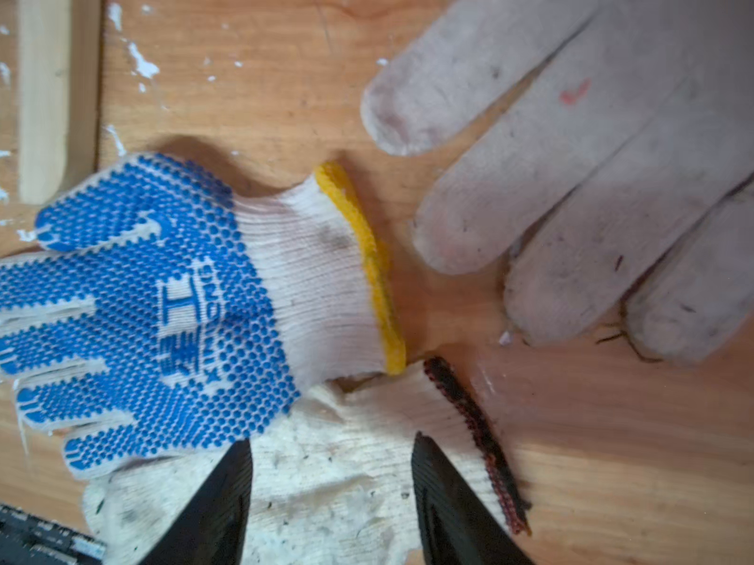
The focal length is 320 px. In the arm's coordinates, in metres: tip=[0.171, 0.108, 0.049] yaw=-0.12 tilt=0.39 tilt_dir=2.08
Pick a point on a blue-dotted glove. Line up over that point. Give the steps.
Blue-dotted glove: at (198, 301)
Going straight down, the gripper lands at: (354, 397)
Error right in the image ≈ -0.068 m
Error up in the image ≈ 0.033 m
Image right, in the arm's axes = (cos(yaw), sin(yaw)) = (cos(-0.12), sin(-0.12)) = (0.993, -0.120)
Image up, in the arm's axes = (-sin(yaw), cos(yaw)) = (0.120, 0.993)
Move = error right * image right + error up * image up = -0.068 * (0.993, -0.120) + 0.033 * (0.120, 0.993) = (-0.064, 0.041) m
Target = tip + move = (0.171, 0.108) + (-0.064, 0.041) = (0.107, 0.149) m
Distance to move = sqrt((-0.064)^2 + 0.041^2) = 0.076 m
Lined up already (within 0.02 m)? 0.076 >= 0.02, so no
